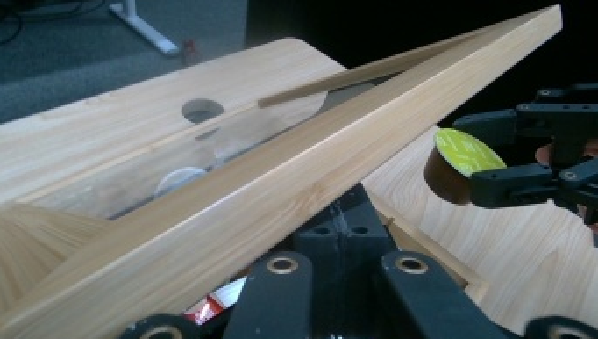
The camera depth at the lid at (265, 190) is 7.9 centimetres.
The depth of the point at (153, 334) is 5.6 centimetres.
The point at (286, 0) sits 127.9 centimetres from the camera.
The camera depth at the point at (244, 74) is 51.6 centimetres.
In this image, the depth of the point at (92, 338) is roughly 5.8 centimetres.
